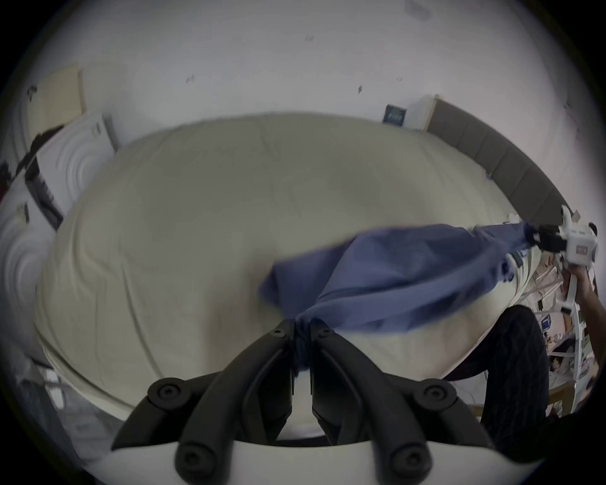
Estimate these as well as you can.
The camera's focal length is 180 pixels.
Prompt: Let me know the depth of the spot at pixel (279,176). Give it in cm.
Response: 37.2 cm

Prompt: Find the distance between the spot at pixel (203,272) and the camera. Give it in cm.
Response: 22.5 cm

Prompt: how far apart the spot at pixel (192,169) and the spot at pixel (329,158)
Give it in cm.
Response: 36.3 cm

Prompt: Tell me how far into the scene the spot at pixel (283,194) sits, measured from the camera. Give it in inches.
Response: 13.2 in

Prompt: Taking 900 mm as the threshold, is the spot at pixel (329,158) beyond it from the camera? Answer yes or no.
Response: No

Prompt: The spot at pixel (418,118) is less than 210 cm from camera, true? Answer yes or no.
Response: Yes

